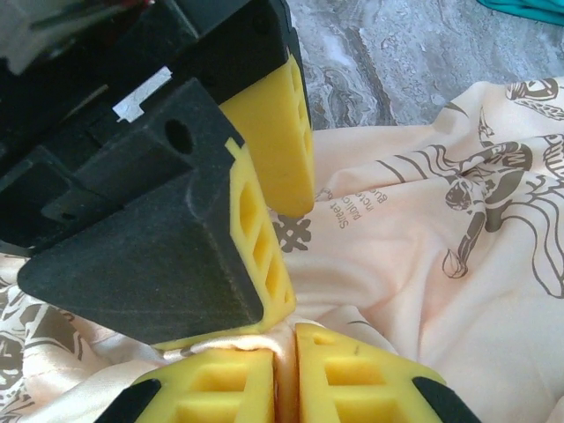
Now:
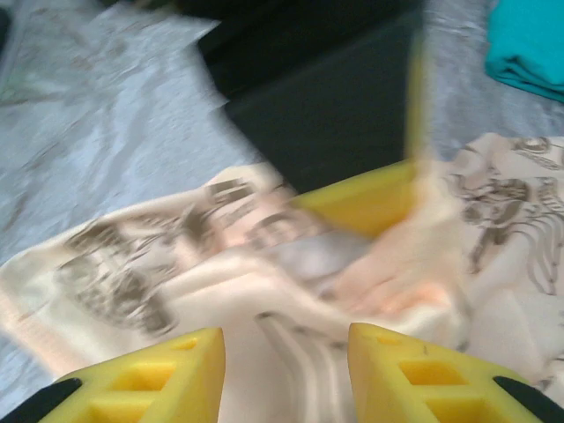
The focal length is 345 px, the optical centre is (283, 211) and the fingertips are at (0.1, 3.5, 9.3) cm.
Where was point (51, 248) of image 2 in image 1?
out of view
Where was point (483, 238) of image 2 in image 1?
[472, 227]
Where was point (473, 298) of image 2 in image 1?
[460, 313]
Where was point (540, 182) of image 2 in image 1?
[545, 143]
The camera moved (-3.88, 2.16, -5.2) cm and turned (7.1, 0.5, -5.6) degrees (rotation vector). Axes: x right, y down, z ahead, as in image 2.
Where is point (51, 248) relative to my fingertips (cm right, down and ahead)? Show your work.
Same point in image 1: out of view, so can't triangulate
Depth by eye ≈ 19.1 cm
Right of the camera ≈ -13.0 cm
Down from the camera ≈ 2.1 cm
From the fingertips = (right, down, depth) − fingertips = (-13.0, 2.1, 19.1) − (0.1, 3.5, 9.3) = (-13.1, -1.4, 9.8) cm
Between the fingers? no
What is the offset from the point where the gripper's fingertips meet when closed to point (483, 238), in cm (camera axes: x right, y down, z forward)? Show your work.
Same point in image 1: (472, 227)
Lens distortion: small
With the camera's turn undone = (472, 227) rotated by (-7.1, -0.5, 5.6) degrees = (467, 289)
Shift in y = 289 − 238 = 51 px
Pixels from centre = 289 − 211 = 78 px
Depth = (focal length × move down − pixels from centre × move ahead) ÷ shift = (345 × 2.16 − 78 × (-5.2)) ÷ 51 = (745.2 − (-405.6)) ÷ 51 = 1150.8 ÷ 51 = 22.6 cm
Right of the camera ≈ 13.3 cm
Down from the camera ≈ 1.7 cm
From the fingertips = (right, down, depth) − fingertips = (13.3, 1.7, 22.6) − (0.1, 3.5, 9.3) = (13.2, -1.8, 13.3) cm
Between the fingers? no
